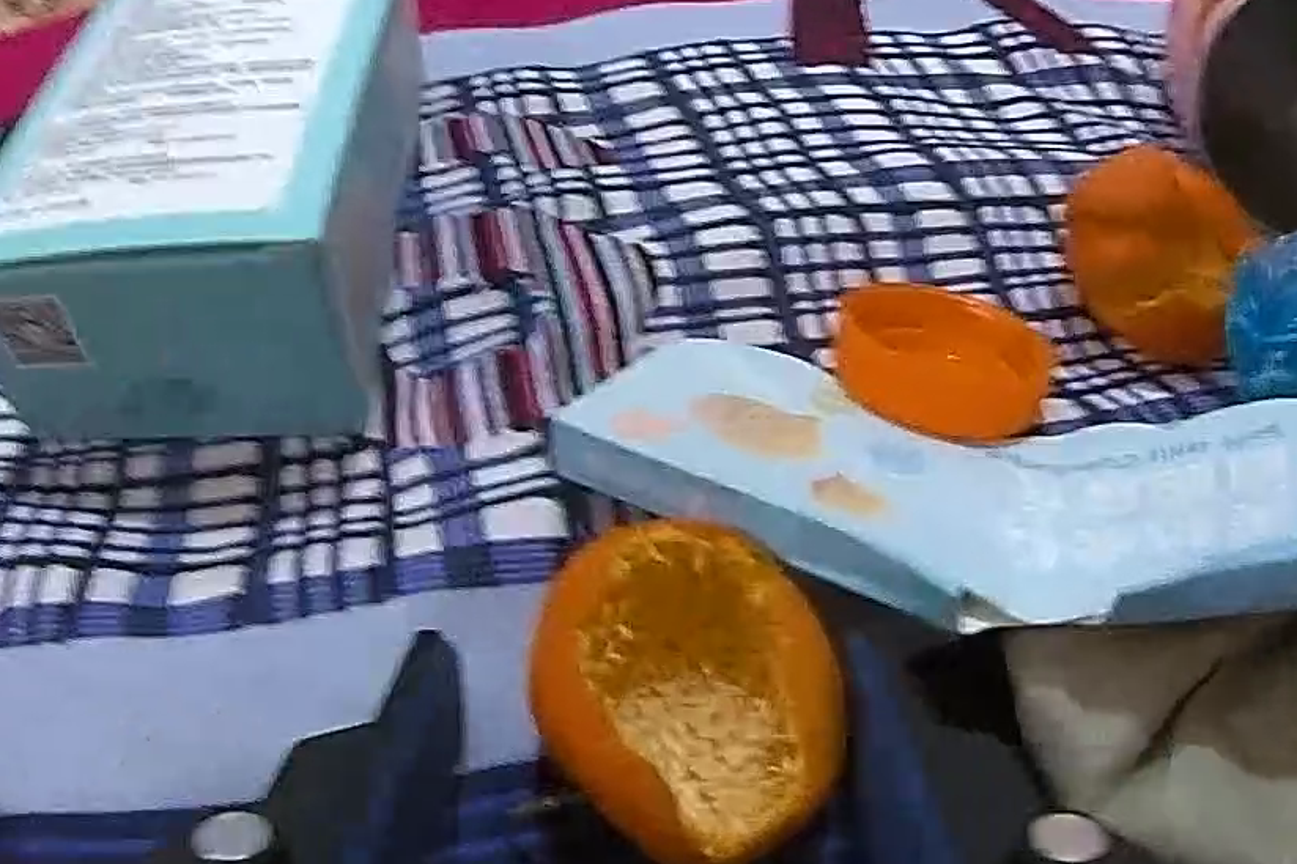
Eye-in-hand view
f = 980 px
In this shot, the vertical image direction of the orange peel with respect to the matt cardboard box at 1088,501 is down.
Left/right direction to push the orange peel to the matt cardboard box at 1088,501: right.
